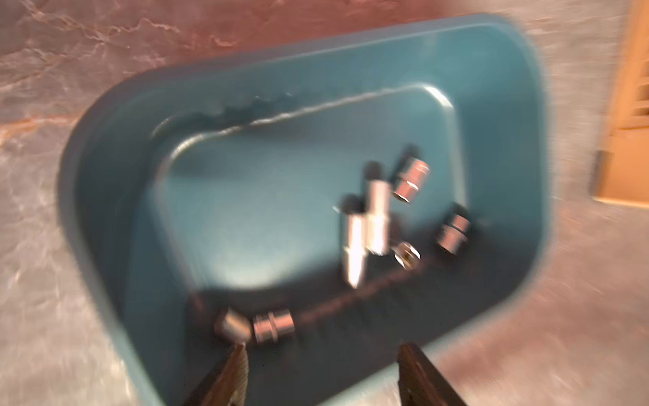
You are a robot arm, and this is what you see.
For this image, determine the depth of the spot at (367, 311).
around 18.7 cm
Please report the distance between the lens and the spot at (415, 303).
around 18.5 cm
How far from the spot at (47, 119) is the spot at (87, 11)?
around 5.6 cm
What is the Euclidean distance between the spot at (604, 349) and the spot at (531, 309)?
around 17.2 cm
